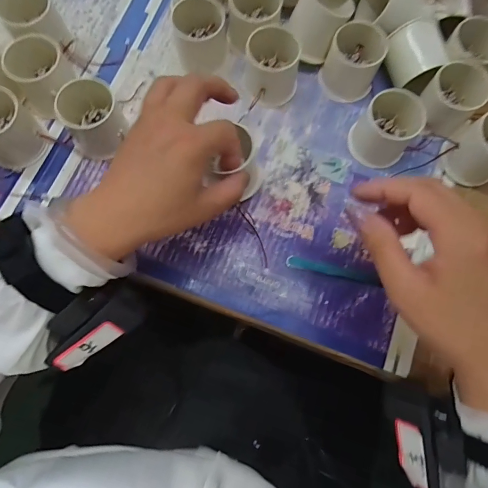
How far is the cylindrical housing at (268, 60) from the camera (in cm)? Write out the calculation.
Opposite edges: (276, 23), (268, 107)
Real size ≈ 8.4 cm
Size in the image = √((276 − 268)² + (107 − 23)²) = 84 px
Focal length ≈ 350 px
Distance = focal length × real size ÷ size in the image = 350 × 8.4 ÷ 84 = 35.0 cm
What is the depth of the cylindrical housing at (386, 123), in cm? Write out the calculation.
Opposite edges: (414, 93), (359, 162)
Real size ≈ 8.3 cm
Size in the image = √((414 − 359)² + (162 − 93)²) = 88 px
Distance = focal length × real size ÷ size in the image = 350 × 8.3 ÷ 88 = 33.0 cm
